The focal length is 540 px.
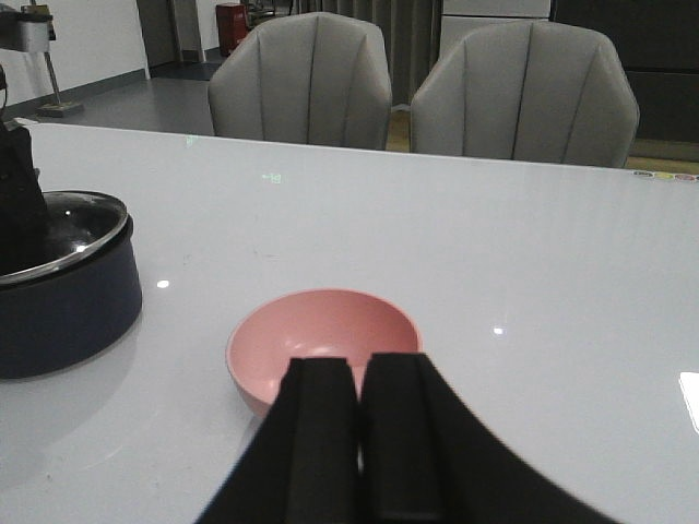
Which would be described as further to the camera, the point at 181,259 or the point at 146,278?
the point at 181,259

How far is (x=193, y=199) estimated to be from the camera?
29.27 inches

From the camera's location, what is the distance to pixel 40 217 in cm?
44.0

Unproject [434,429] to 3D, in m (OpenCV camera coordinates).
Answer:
(0.014, 0.029, 0.088)

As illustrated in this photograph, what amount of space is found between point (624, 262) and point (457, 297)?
201 mm

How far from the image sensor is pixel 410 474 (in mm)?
81

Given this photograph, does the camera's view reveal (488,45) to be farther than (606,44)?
Yes

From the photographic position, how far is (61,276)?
0.393m

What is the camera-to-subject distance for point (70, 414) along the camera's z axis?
395 millimetres

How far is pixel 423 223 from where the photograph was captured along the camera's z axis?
0.673 metres

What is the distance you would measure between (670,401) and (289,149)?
690mm

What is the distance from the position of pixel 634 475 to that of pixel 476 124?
1016 millimetres

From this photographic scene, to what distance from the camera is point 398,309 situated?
1.352ft

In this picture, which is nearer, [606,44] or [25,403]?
[25,403]

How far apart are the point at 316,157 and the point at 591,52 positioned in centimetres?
67.7

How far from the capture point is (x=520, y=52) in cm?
122.2

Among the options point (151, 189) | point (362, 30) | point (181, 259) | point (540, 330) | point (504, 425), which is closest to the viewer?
point (504, 425)

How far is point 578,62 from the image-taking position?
1.159 meters

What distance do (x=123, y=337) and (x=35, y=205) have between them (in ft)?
0.426

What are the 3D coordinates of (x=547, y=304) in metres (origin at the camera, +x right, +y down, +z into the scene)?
(0.192, 0.052, 0.516)

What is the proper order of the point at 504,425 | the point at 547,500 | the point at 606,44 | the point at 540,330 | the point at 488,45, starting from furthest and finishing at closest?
1. the point at 488,45
2. the point at 606,44
3. the point at 540,330
4. the point at 504,425
5. the point at 547,500

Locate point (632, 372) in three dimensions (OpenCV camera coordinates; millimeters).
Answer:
(228, 98, 432)

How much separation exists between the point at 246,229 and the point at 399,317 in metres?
0.305
